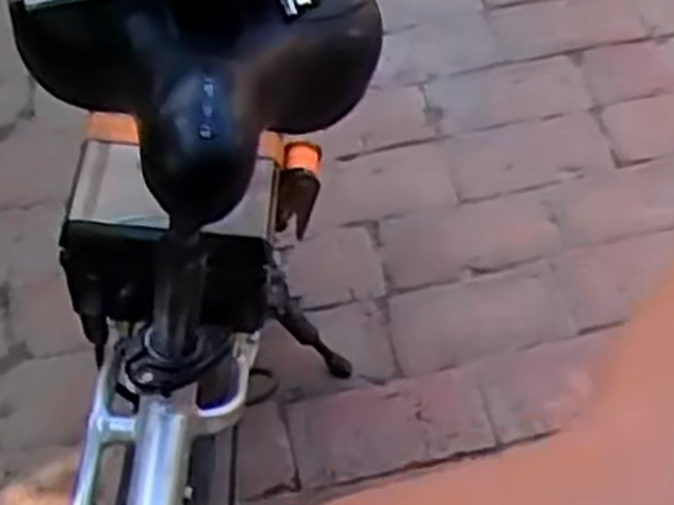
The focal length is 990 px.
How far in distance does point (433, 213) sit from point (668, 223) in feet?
1.11

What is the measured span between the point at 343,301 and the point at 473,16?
2.055ft

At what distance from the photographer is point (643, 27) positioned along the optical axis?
1684 millimetres

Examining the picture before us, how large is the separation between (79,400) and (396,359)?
1.317 feet

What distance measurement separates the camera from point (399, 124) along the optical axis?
5.120ft

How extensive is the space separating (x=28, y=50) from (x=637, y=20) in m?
1.33

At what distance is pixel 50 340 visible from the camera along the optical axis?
4.328 ft

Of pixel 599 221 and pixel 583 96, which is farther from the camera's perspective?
pixel 583 96

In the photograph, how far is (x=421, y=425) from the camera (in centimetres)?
127.6

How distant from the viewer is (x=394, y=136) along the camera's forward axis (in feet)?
5.07

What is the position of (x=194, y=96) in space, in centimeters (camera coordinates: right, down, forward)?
(-7.0, -7.6, 48.9)

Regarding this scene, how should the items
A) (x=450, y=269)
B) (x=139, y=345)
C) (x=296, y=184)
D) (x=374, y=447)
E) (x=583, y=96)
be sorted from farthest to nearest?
(x=583, y=96), (x=450, y=269), (x=374, y=447), (x=296, y=184), (x=139, y=345)

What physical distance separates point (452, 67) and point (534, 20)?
18.8 centimetres

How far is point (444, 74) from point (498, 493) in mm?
1519

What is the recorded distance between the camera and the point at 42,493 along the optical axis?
1.20 m

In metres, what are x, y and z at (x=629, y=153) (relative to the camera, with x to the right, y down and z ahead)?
(0.453, -0.153, 1.516)

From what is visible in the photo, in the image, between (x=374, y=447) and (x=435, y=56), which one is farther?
(x=435, y=56)

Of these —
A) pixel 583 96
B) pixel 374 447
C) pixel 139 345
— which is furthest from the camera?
pixel 583 96

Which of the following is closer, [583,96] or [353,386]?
[353,386]

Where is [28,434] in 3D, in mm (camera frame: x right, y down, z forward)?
(-382, 226, 1256)

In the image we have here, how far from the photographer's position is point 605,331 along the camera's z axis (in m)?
1.31

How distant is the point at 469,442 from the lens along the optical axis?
1270 millimetres

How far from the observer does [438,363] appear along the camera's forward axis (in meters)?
1.30
